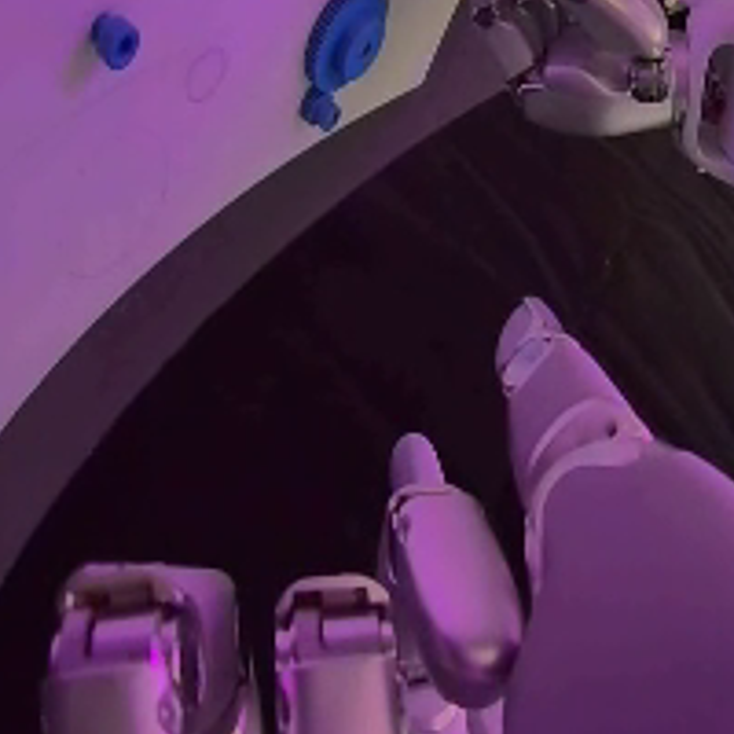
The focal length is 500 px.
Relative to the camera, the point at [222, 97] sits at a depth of 25.2 cm.
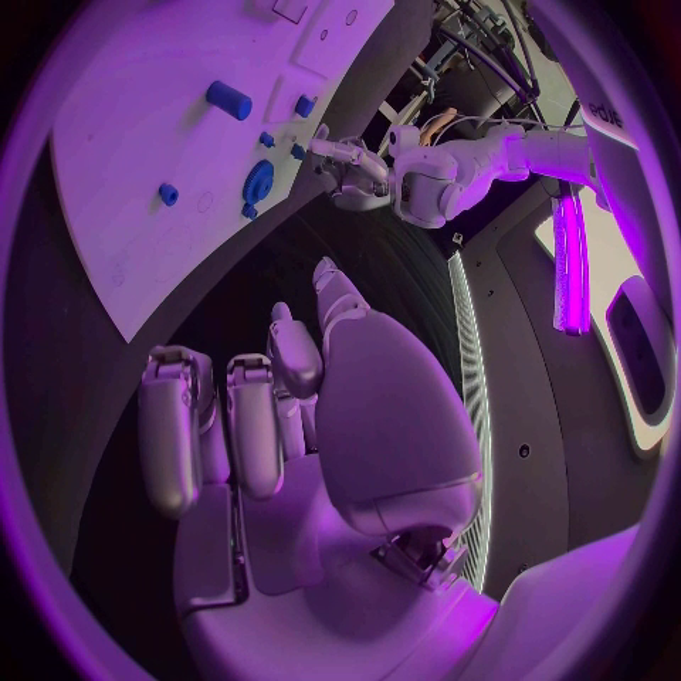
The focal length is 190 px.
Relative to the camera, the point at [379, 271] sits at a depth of 123.9 cm.
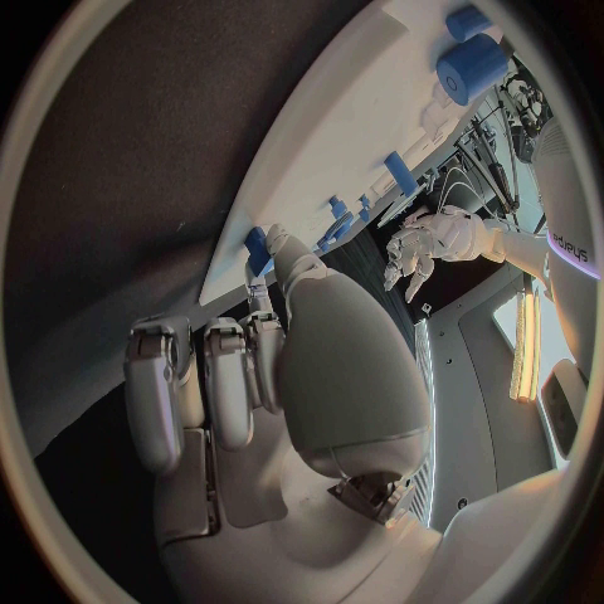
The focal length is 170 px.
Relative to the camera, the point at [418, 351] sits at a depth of 200.0 cm.
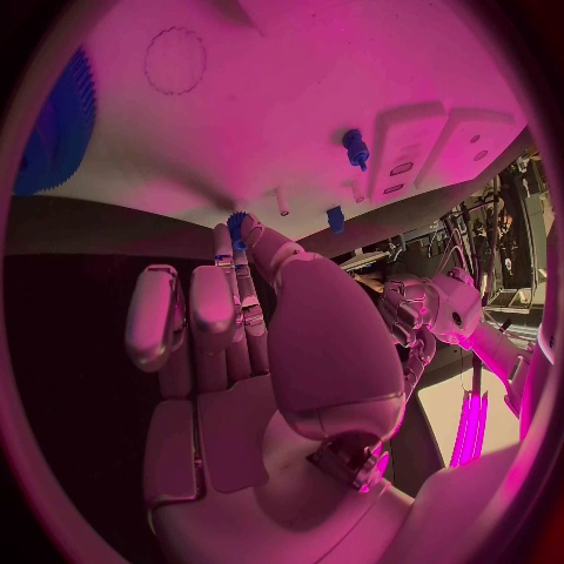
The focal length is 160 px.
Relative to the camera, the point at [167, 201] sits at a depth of 9.1 cm.
